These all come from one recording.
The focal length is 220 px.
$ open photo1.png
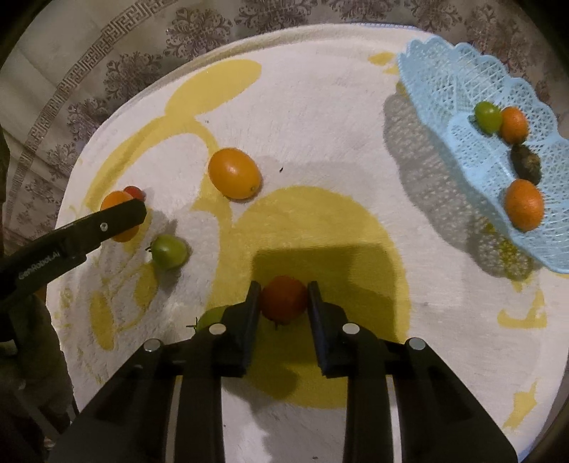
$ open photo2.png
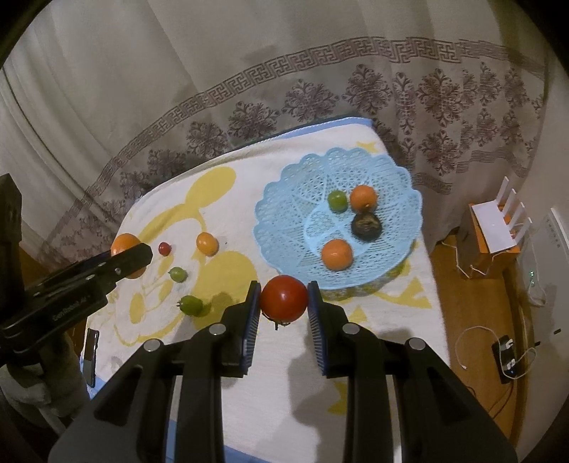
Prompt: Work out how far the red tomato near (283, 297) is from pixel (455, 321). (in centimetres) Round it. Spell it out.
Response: ninety-five centimetres

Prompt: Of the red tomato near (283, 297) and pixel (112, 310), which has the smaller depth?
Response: the red tomato near (283, 297)

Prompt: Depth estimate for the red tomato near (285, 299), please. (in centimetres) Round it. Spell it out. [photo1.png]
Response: eleven centimetres

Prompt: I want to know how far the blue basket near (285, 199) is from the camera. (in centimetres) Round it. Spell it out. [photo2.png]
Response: thirty-three centimetres

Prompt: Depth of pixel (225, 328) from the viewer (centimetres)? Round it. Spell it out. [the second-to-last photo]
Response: eight centimetres

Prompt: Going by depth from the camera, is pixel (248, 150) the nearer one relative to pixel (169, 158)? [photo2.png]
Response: yes

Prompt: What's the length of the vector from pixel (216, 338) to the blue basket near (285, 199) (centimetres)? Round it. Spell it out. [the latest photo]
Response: twenty-seven centimetres

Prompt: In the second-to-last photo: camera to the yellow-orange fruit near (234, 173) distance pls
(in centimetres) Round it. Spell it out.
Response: fifteen centimetres

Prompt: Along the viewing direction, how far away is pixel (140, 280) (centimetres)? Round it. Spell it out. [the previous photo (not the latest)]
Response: seventeen centimetres

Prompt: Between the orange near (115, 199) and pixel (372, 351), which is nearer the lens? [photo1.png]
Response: pixel (372, 351)

